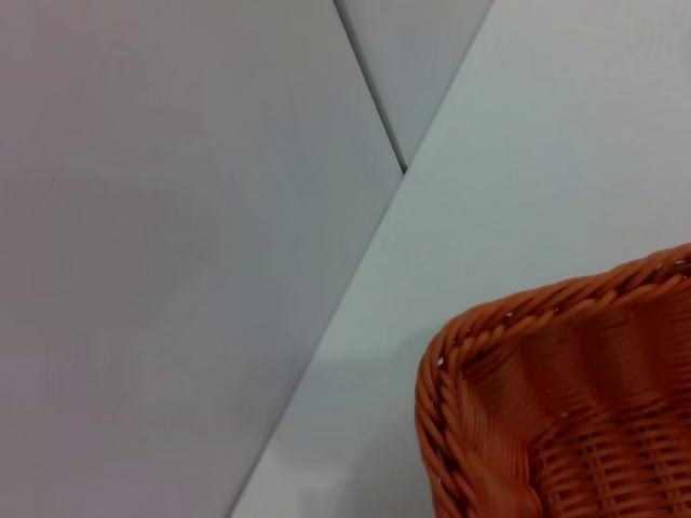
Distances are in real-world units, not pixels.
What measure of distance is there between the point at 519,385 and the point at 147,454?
151 mm

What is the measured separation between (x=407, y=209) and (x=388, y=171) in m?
0.03

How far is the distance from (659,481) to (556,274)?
10.4cm

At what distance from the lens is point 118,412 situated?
232 mm

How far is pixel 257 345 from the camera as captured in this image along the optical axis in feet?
0.99

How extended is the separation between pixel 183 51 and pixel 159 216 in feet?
0.17

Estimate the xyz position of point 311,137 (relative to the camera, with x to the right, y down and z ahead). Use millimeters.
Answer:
(-11, -53, 280)

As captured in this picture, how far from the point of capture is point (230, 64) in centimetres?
21.8

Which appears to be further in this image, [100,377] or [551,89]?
[551,89]

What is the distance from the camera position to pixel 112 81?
0.18m

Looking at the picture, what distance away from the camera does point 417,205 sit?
1.217 ft

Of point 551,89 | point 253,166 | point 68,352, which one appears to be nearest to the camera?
point 68,352

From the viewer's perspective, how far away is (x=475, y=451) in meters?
0.25

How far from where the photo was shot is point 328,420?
0.34 m

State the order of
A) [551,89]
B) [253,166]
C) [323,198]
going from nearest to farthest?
[253,166] → [323,198] → [551,89]

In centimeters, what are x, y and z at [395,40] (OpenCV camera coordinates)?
(2.7, -10.5, 31.4)

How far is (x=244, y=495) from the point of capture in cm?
33.6

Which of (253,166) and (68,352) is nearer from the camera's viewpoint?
(68,352)

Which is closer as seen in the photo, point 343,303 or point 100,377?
point 100,377

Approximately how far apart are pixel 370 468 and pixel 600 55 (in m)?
0.26

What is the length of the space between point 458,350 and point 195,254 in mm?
101

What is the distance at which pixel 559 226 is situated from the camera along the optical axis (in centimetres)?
34.0

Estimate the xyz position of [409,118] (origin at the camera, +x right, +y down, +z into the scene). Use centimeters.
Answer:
(3.9, -7.9, 36.1)
